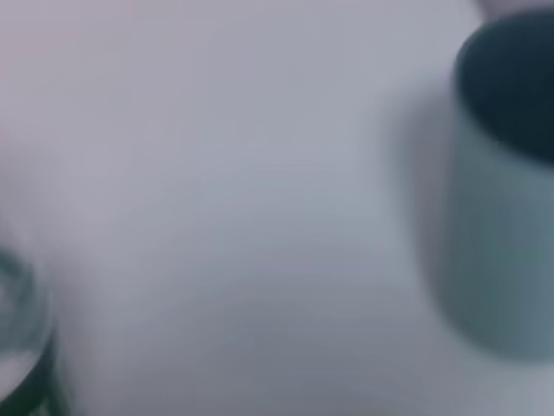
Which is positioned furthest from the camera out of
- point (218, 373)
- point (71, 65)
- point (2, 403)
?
point (71, 65)

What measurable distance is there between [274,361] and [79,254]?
0.292 feet

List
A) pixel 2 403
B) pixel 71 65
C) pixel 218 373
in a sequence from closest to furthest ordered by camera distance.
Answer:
pixel 2 403 → pixel 218 373 → pixel 71 65

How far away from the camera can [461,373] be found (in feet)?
1.289

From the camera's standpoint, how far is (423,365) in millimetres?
397

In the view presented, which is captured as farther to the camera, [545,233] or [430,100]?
[430,100]

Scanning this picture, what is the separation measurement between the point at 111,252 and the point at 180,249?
1.01 inches

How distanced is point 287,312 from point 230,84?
4.98 inches

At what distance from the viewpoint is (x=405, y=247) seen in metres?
0.436

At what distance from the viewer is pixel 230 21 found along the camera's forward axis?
53.0 cm

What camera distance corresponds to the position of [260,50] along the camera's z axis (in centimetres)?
51.7

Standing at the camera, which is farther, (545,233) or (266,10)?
(266,10)

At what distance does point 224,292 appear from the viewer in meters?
0.425

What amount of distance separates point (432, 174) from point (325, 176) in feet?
0.142

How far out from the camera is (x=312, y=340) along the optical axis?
408mm

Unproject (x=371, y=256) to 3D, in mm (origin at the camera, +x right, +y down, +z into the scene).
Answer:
(36, 18, 434)

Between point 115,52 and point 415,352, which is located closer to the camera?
point 415,352

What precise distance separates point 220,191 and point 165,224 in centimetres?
2.7

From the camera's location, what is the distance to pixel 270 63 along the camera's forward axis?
511 mm

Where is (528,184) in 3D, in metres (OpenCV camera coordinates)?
(0.073, -0.007, 0.330)

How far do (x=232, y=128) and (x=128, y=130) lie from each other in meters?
0.042

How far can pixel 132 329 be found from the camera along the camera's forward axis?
1.363 feet

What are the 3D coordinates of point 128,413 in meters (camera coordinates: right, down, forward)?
(-0.050, 0.069, 0.391)
